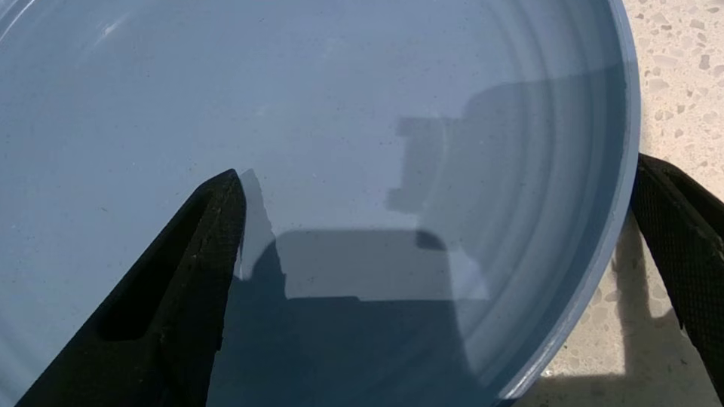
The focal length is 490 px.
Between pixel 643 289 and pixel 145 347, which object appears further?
pixel 643 289

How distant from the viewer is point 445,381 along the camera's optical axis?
108 millimetres

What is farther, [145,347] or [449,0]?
[449,0]

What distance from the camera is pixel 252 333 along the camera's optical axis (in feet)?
0.41

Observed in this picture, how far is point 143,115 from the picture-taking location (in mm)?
149

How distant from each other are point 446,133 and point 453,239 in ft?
0.10

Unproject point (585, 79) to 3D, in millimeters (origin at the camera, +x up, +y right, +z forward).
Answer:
(31, 55, 116)

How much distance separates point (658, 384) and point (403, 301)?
62 mm

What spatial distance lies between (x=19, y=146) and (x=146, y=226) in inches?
1.93

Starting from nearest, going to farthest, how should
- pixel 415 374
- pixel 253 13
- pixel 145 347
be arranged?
pixel 145 347 → pixel 415 374 → pixel 253 13

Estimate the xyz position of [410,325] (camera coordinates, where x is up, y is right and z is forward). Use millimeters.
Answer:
(-30, 12, 117)

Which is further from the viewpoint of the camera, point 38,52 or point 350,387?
point 38,52

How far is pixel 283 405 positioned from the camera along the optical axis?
117 mm

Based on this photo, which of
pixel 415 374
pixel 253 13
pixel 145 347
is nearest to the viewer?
pixel 145 347

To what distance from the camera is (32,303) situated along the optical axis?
0.13 metres

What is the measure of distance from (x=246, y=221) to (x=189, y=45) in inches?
2.40

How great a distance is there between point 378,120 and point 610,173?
0.06 meters

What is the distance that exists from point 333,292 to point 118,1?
0.386ft

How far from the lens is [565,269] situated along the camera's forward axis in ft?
0.34

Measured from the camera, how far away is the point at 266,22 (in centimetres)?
15.1

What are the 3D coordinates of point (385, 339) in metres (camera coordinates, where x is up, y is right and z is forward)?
(-0.033, 0.006, 0.117)

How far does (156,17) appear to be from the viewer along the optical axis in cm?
15.8

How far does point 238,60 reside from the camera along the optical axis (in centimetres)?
15.0
